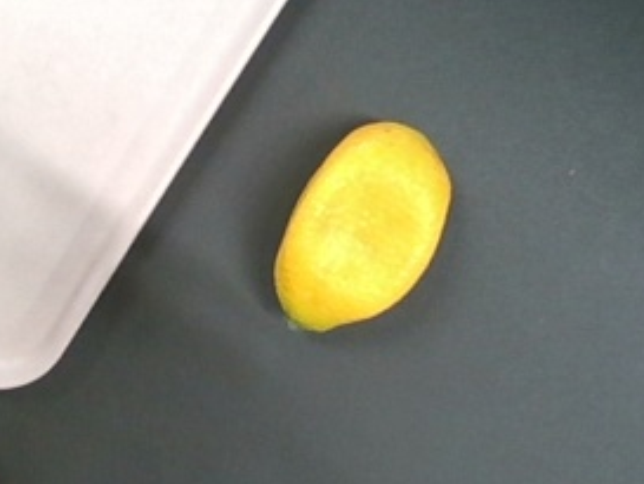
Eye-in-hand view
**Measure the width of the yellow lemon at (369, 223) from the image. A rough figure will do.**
about 53 mm

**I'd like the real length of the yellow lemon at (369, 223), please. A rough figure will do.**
about 83 mm

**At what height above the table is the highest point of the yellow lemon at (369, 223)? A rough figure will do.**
about 40 mm

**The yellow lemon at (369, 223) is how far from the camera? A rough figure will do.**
about 336 mm

